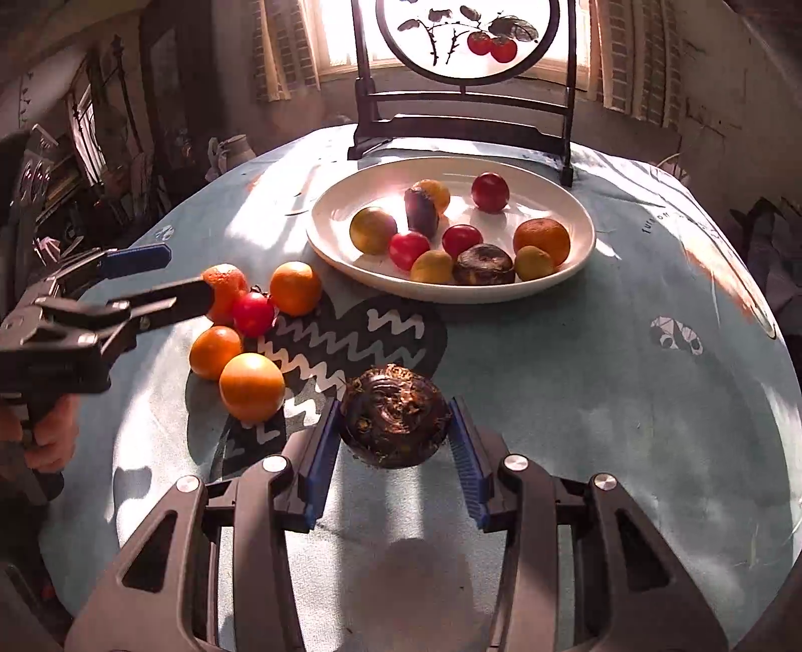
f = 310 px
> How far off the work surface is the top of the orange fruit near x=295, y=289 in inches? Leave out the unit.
1.3
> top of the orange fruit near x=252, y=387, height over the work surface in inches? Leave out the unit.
1.3
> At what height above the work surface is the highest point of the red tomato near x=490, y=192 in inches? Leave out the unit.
1.5
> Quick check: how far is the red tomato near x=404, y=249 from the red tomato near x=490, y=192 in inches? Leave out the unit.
5.1
